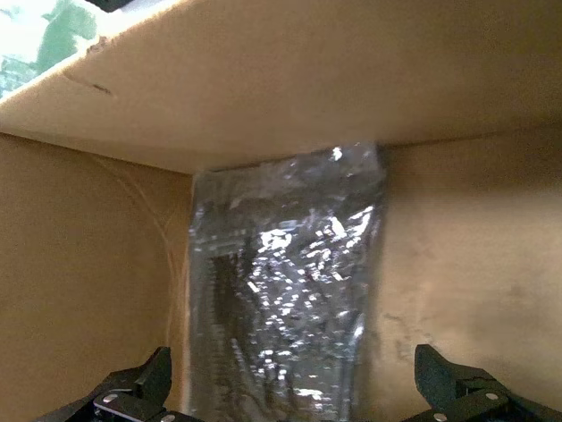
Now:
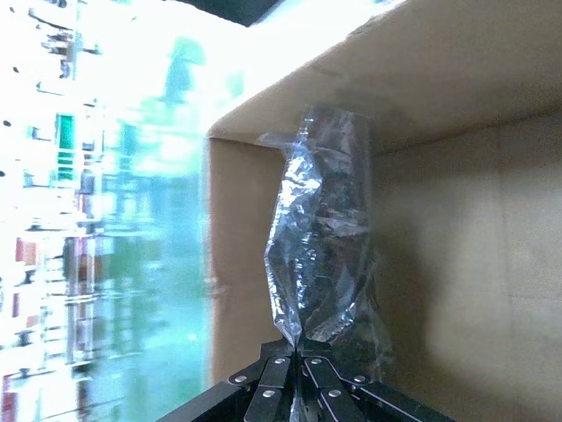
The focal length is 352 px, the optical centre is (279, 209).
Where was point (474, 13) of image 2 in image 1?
[208, 57]
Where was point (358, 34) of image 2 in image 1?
[96, 51]
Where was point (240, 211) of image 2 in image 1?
[21, 220]
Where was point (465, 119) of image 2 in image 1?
[268, 152]
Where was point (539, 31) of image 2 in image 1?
[279, 87]
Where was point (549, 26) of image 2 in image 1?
[285, 84]
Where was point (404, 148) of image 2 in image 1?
[227, 170]
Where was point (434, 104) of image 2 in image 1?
[228, 134]
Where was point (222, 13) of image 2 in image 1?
out of view
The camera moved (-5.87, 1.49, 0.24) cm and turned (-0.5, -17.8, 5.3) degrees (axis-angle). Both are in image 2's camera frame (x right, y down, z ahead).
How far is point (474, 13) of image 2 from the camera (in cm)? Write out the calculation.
In image 1: (208, 57)
Lens distortion: small
Without the rotation = (208, 57) rotated by (0.5, 17.8, -5.3) degrees = (305, 58)
Disparity in x = 305 - 474 = -169 px
Pixels from centre = 305 - 279 = 26 px
Depth = (focal length × move right - pixels from centre × move ahead) / disparity = (352 × (-5.87) - 26 × 0.24) / (-169) = (-2066.24 - 6.24) / (-169) = -2072.48 / (-169) = 12.3 cm
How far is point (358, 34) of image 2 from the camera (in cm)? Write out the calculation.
In image 1: (96, 51)
Lens distortion: small
Without the rotation = (96, 51) rotated by (0.5, 17.8, -5.3) degrees = (206, 75)
Disparity in x = 206 - 358 = -152 px
Pixels from centre = 206 - 279 = -73 px
Depth = (focal length × move right - pixels from centre × move ahead) / disparity = (352 × (-5.87) - (-73) × 0.24) / (-152) = (-2066.24 - (-17.52)) / (-152) = -2048.72 / (-152) = 13.5 cm
